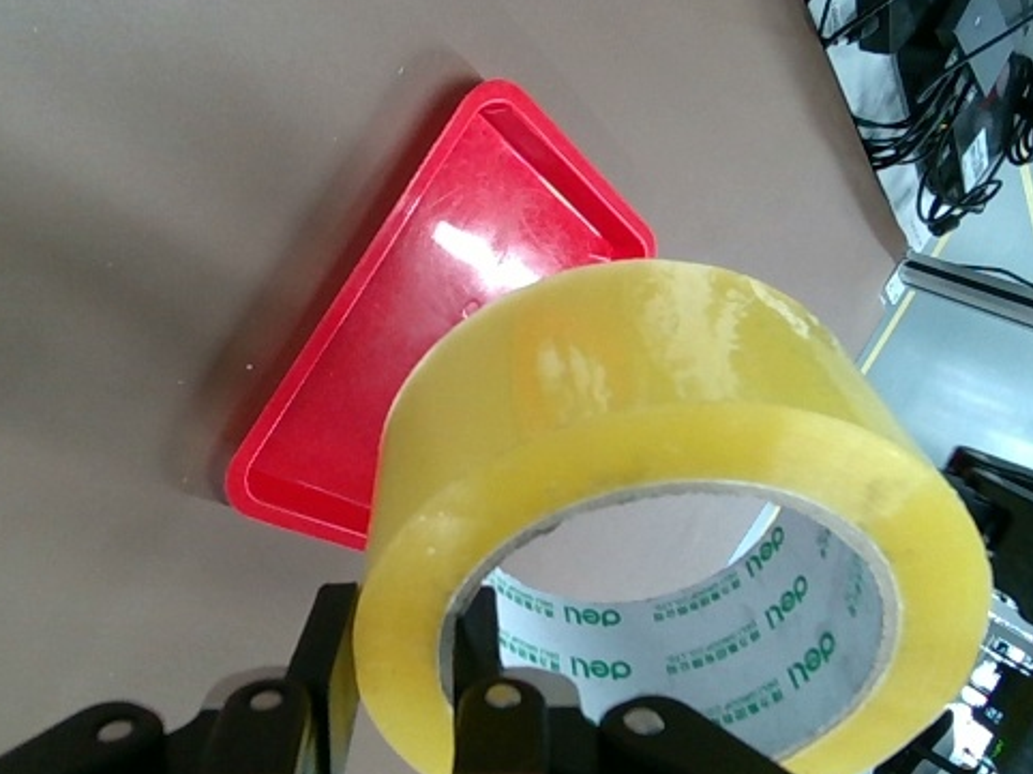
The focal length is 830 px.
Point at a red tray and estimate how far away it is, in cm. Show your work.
Pixel: (506, 206)
Endpoints: (231, 504), (580, 155)
Apparent span = √((580 - 231)² + (504 - 155)²) = 494 px
True span ≈ 35.7 cm
Distance from the camera = focal length × true span / apparent span = 830 × 35.7 / 494 = 60.0 cm
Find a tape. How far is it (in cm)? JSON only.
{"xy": [626, 406], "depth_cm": 11.9}
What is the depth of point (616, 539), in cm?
93.6
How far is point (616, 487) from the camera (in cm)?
12.4
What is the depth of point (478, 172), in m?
0.607
